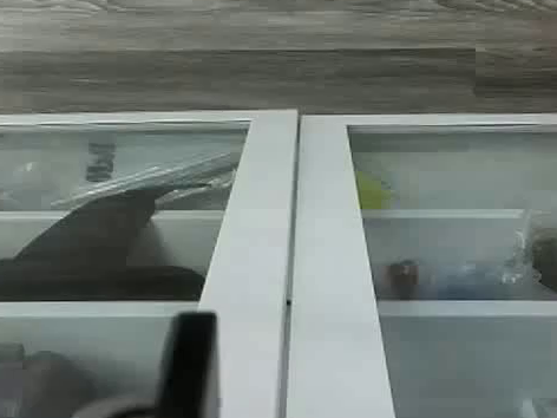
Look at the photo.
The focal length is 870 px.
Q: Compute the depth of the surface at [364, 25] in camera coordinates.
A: In this image, the depth of the surface at [364, 25] is roughly 138.7 centimetres.
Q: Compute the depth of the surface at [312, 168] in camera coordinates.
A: In this image, the depth of the surface at [312, 168] is roughly 102.2 centimetres.
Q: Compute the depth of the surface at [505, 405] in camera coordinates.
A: In this image, the depth of the surface at [505, 405] is roughly 77.7 centimetres.
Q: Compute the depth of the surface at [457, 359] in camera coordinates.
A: In this image, the depth of the surface at [457, 359] is roughly 76.5 centimetres.
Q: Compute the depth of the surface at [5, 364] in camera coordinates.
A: In this image, the depth of the surface at [5, 364] is roughly 73.4 centimetres.
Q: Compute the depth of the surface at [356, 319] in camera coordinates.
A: In this image, the depth of the surface at [356, 319] is roughly 62.1 centimetres.
